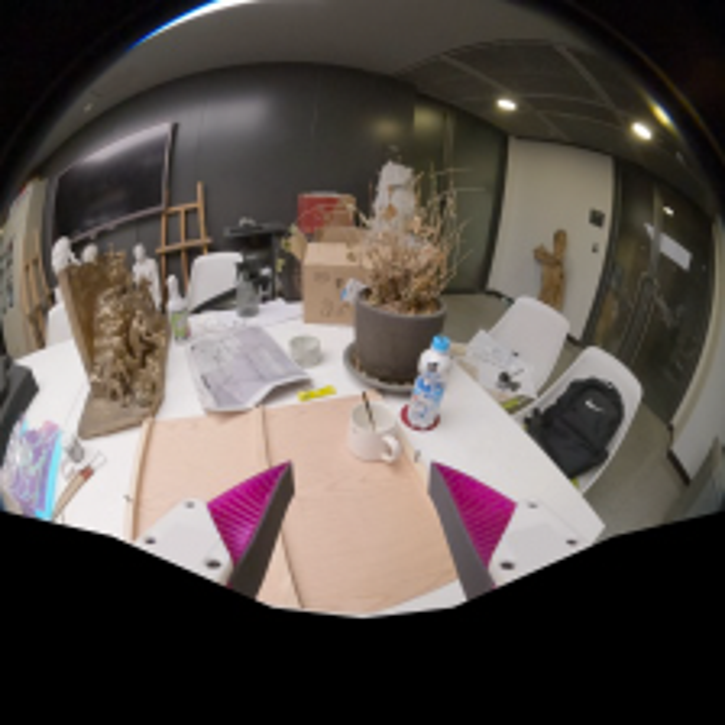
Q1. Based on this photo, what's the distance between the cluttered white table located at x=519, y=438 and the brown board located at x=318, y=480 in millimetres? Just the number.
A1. 462

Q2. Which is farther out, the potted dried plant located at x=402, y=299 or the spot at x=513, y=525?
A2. potted dried plant located at x=402, y=299

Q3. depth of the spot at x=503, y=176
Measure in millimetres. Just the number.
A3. 3103

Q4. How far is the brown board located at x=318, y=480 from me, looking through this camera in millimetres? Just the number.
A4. 462

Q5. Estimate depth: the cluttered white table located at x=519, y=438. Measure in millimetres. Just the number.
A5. 578

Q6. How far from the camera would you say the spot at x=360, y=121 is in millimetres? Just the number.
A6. 1967

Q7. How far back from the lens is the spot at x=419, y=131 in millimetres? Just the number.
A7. 2354

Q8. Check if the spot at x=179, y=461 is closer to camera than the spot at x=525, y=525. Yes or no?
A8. no

